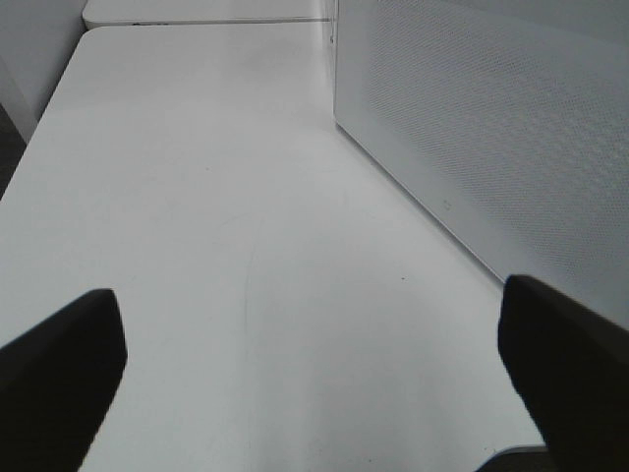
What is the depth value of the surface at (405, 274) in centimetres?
~41.6 cm.

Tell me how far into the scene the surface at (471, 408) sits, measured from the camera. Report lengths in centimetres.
~34.4 cm.

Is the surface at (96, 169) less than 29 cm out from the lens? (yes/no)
No.

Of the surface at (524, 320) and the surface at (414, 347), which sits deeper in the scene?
The surface at (414, 347).

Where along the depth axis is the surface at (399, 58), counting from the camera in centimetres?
~39.6 cm.

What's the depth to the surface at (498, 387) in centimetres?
~35.3 cm.

